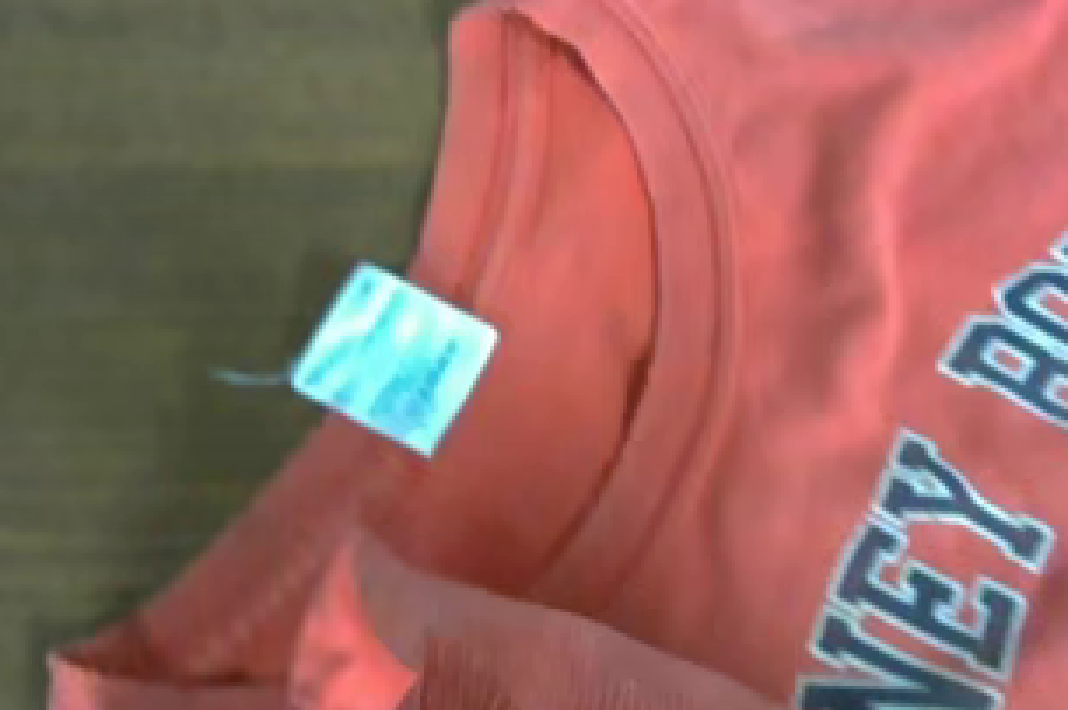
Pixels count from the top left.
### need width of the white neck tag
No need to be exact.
~36 millimeters

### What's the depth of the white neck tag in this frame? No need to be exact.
~255 millimeters

